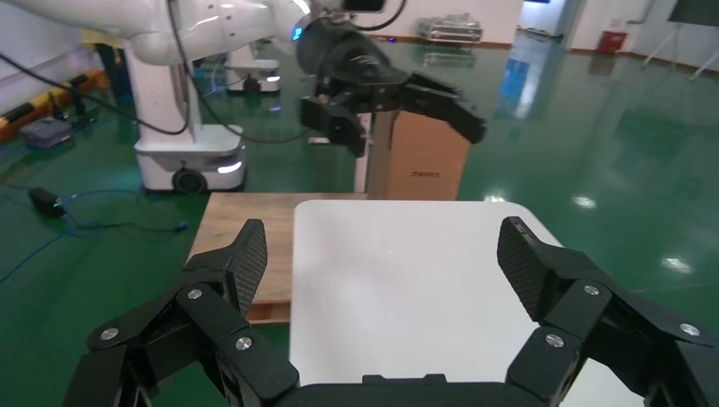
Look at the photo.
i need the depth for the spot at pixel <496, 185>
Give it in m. 2.17 m
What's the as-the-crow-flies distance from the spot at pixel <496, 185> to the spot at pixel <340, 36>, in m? 2.00 m
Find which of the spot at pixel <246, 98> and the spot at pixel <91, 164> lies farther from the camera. The spot at pixel <246, 98>
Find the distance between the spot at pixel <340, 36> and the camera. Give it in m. 0.35 m
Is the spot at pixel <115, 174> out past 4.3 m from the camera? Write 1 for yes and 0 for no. 0
